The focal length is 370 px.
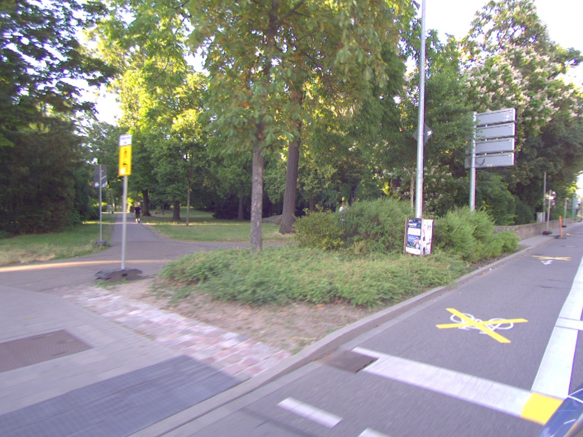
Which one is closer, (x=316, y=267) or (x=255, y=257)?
(x=316, y=267)

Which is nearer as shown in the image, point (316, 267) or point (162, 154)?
point (316, 267)

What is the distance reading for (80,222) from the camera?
2577 cm

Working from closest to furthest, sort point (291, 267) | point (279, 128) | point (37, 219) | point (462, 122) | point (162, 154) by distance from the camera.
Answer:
1. point (291, 267)
2. point (279, 128)
3. point (462, 122)
4. point (37, 219)
5. point (162, 154)

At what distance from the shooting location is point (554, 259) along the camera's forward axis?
12.4 m

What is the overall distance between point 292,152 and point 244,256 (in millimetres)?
12518

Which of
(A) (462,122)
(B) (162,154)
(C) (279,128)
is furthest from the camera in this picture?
(B) (162,154)

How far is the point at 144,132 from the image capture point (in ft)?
113

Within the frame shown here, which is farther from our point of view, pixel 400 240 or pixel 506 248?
pixel 506 248

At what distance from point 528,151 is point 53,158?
27.7m

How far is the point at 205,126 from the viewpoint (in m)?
8.11

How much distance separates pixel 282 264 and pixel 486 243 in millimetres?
7574

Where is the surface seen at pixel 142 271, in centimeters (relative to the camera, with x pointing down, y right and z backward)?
(120, -352, -874)

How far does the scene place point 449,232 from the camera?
10483 mm

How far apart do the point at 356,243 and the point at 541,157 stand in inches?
838

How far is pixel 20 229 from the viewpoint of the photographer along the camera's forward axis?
57.9 feet

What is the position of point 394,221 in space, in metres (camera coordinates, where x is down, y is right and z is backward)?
(0.07, 2.78, -10.13)

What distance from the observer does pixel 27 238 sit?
15221 mm

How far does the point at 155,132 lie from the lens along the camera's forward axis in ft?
114

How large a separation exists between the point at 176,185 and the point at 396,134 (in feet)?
89.8

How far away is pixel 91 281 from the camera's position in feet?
24.5

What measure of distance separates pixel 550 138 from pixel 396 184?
11.3 m

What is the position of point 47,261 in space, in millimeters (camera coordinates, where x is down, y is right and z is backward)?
(1115, -6588, -9893)
